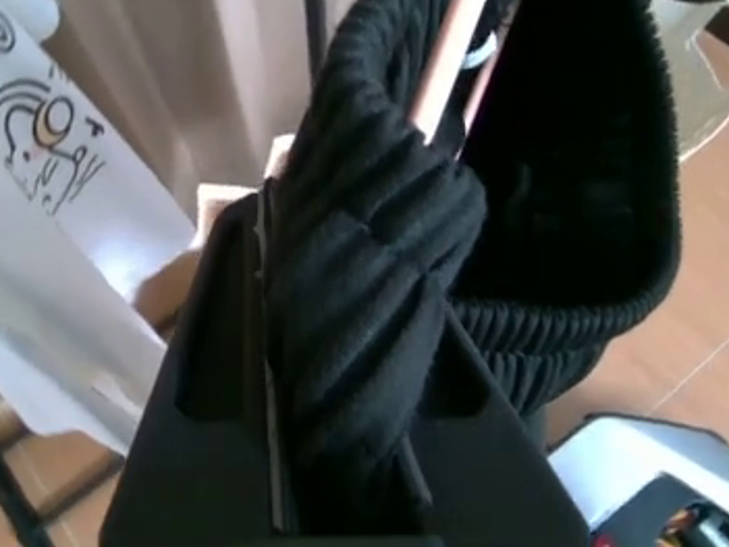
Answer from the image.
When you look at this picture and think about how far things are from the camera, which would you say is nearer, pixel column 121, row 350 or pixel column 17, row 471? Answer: pixel column 121, row 350
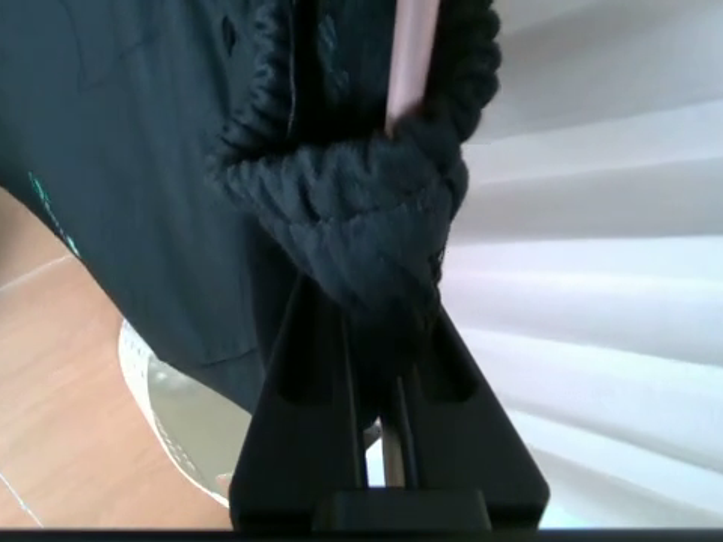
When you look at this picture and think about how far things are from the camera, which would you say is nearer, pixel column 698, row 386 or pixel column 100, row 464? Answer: pixel column 698, row 386
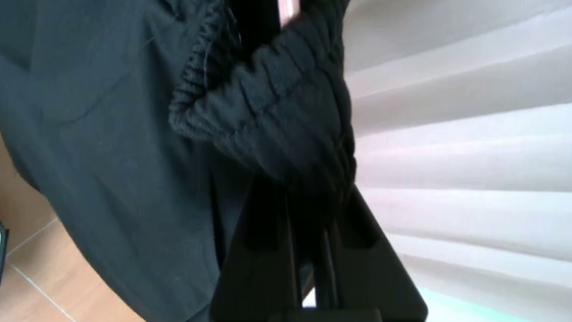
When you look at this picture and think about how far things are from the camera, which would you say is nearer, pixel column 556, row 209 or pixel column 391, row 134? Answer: pixel column 556, row 209
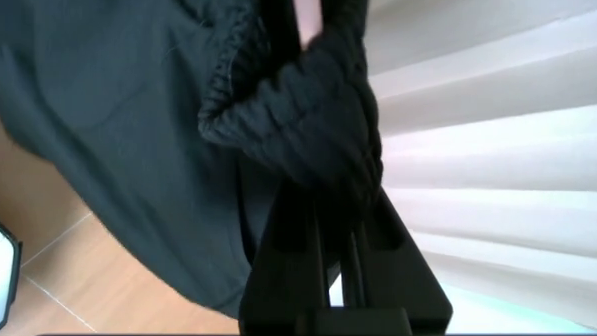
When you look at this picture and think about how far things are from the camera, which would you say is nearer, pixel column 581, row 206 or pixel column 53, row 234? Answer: pixel column 581, row 206
